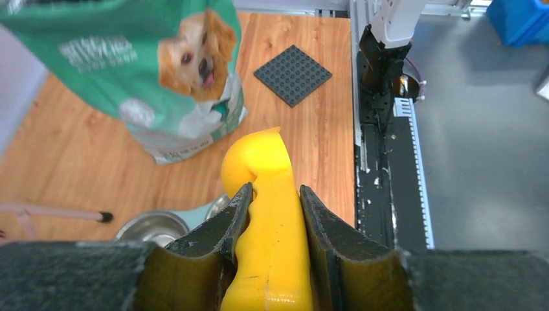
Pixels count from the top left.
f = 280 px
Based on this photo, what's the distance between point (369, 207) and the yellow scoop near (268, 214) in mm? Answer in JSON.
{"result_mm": 444}

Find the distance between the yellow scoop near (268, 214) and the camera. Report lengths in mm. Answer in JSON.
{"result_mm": 110}

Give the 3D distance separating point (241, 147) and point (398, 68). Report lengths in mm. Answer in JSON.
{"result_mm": 454}

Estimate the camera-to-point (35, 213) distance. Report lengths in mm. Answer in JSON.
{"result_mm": 377}

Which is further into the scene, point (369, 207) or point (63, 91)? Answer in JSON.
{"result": "point (63, 91)"}

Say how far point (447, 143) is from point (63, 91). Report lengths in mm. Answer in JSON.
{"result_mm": 848}

